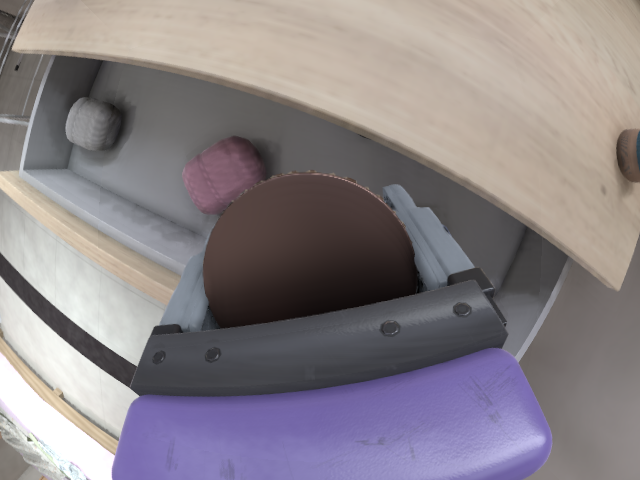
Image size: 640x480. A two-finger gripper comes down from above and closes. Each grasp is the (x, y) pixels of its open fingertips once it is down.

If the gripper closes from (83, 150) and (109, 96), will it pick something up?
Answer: Yes

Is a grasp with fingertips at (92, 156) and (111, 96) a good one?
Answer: Yes

